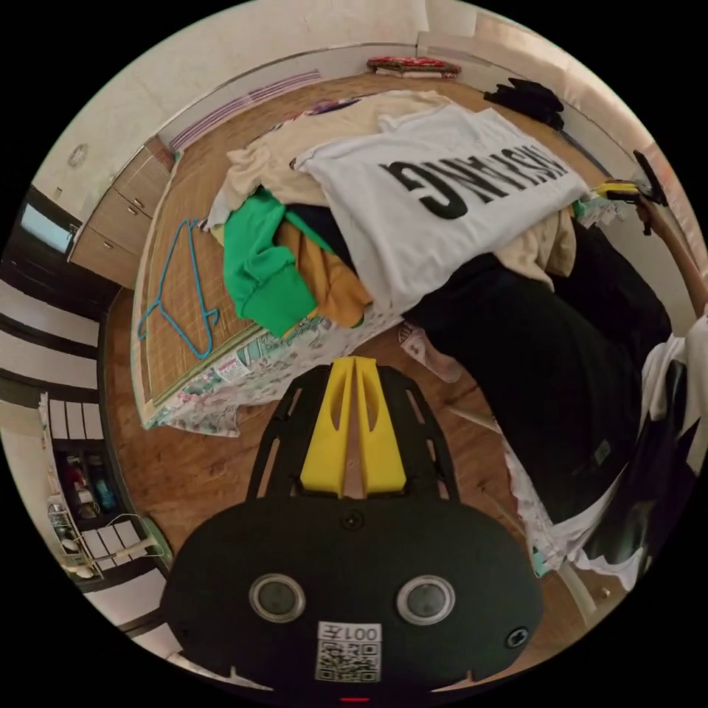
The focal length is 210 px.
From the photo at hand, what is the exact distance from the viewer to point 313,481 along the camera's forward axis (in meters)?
0.06

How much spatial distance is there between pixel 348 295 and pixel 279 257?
0.344 feet

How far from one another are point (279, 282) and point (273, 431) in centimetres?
20.0

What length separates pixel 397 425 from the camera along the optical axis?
0.265 feet

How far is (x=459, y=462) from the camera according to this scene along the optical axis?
0.71m

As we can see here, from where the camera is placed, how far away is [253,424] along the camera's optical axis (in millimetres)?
830

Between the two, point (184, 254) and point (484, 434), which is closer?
point (184, 254)

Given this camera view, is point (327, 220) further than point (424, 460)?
Yes

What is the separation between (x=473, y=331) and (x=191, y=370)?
18.56 inches

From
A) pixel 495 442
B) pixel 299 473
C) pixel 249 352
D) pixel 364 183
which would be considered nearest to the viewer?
pixel 299 473

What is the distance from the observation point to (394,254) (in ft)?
0.64

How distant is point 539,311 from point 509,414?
0.459 feet

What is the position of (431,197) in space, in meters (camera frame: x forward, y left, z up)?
(0.178, -0.081, 0.177)

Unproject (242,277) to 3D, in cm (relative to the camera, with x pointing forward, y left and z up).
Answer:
(22.0, 14.1, 10.0)

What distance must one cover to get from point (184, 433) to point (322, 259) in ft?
4.18

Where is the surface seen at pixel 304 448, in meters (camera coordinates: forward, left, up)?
(0.072, 0.020, -0.033)

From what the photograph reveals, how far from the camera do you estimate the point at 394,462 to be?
0.07 metres

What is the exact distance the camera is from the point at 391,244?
0.19m

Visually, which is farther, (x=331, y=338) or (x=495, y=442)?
(x=495, y=442)

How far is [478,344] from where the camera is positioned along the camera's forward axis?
258mm

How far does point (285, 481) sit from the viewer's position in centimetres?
6.0

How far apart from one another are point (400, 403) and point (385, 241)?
0.17m

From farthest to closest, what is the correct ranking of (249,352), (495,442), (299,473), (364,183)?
1. (495,442)
2. (249,352)
3. (364,183)
4. (299,473)
